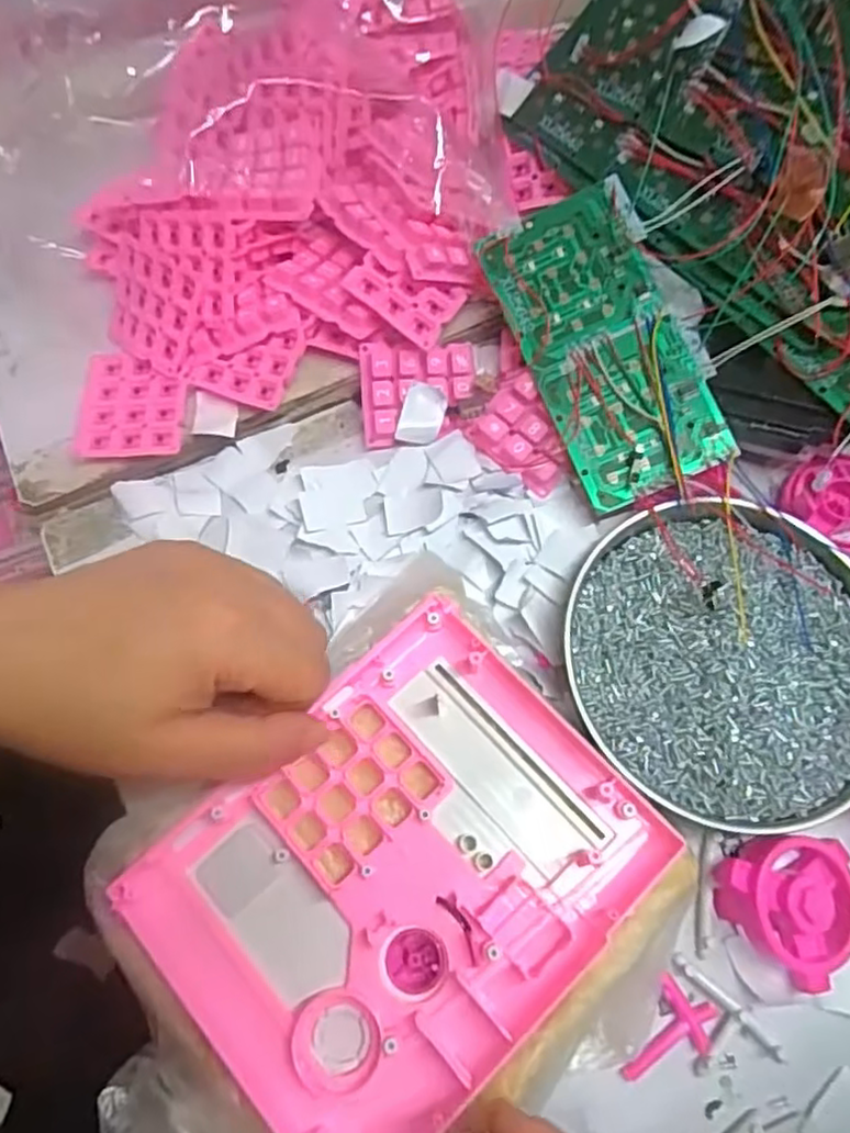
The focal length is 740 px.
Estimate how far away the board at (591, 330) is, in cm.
34.2
